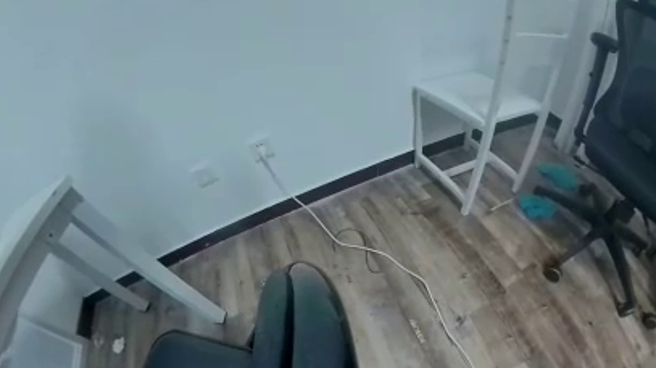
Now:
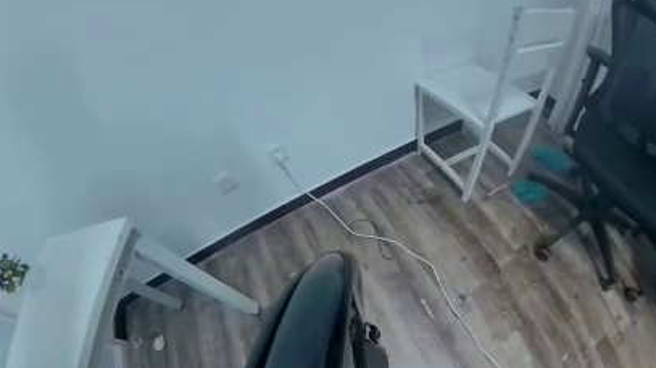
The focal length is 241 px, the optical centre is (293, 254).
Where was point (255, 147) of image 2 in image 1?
[236, 139]
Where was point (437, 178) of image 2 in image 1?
[435, 190]
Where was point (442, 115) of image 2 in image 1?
[442, 125]
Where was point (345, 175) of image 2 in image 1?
[335, 182]
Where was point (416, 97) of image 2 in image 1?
[414, 102]
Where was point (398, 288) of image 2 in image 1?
[385, 305]
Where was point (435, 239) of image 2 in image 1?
[430, 253]
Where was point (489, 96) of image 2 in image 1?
[489, 94]
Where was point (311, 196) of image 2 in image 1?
[298, 201]
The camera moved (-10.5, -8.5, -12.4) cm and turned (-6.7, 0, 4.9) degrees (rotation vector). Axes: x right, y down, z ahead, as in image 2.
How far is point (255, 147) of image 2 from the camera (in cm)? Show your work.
Match in image 1: (236, 139)
Lens distortion: too large to triangulate
Estimated depth ≈ 92.9 cm
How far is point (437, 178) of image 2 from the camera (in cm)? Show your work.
Match in image 1: (435, 190)
Lens distortion: too large to triangulate
Estimated depth ≈ 110.9 cm
